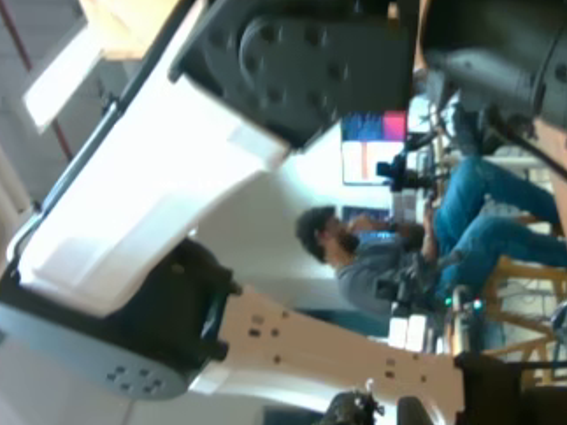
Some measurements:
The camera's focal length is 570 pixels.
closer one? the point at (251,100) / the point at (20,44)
point at (251,100)
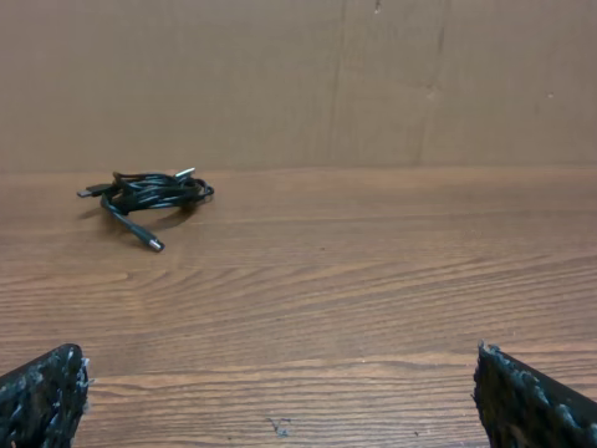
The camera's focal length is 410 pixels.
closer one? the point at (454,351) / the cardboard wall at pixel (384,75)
point at (454,351)
